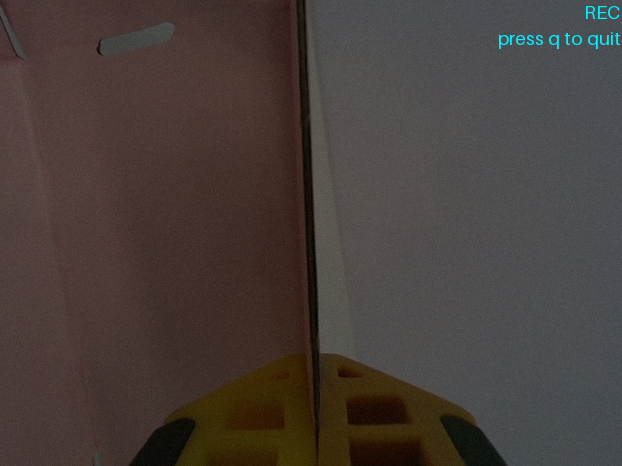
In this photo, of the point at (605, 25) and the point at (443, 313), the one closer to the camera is the point at (605, 25).
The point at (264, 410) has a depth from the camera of 7.3 cm.
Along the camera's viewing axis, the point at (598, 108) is 30.2 cm out.
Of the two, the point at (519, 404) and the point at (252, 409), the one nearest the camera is the point at (252, 409).
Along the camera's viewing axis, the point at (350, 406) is 7.2 cm out.
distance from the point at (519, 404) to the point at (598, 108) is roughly 28.6 cm
